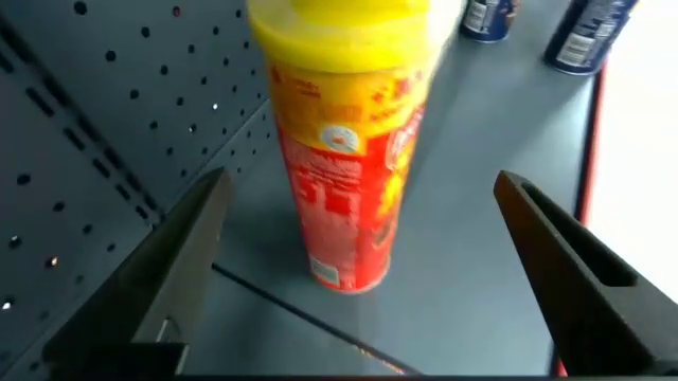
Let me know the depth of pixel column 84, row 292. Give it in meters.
~0.23 m.
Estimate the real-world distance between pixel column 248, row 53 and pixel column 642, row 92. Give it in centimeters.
~43 cm.
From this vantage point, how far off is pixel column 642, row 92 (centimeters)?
~40 cm.
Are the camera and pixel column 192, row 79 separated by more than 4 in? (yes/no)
Yes.
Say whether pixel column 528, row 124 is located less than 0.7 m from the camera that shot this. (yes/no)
Yes.
